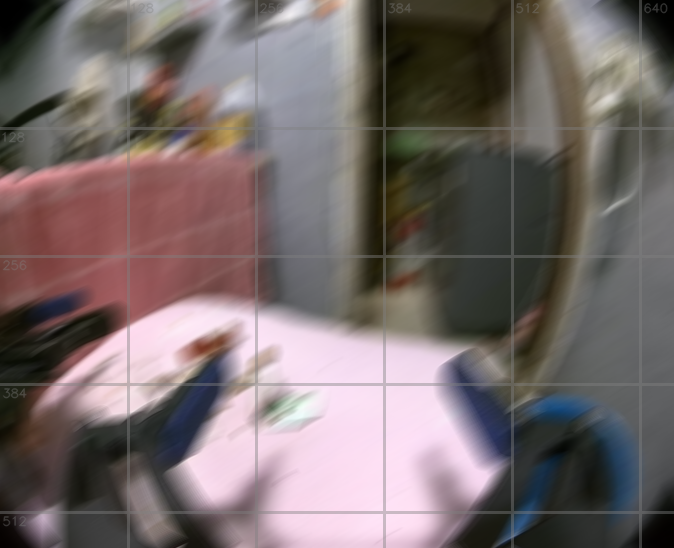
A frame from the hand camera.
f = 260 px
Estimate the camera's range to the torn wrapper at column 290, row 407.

Approx. 19.9 centimetres

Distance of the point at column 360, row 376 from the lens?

Approx. 23.7 centimetres

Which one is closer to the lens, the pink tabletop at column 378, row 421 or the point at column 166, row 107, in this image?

The pink tabletop at column 378, row 421

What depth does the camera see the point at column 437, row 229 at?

Approx. 127.7 centimetres

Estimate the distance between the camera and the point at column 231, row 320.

Approx. 32.0 centimetres

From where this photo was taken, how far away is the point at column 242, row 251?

Approx. 58.6 centimetres

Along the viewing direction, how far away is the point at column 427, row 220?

Approx. 147.0 centimetres

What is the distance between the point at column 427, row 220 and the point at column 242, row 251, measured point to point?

Approx. 121.5 centimetres

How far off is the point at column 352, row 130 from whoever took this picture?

Approx. 58.1 centimetres

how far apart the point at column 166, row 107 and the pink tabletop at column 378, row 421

Approx. 103.1 centimetres

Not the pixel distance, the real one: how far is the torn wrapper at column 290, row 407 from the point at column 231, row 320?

Approx. 16.6 centimetres

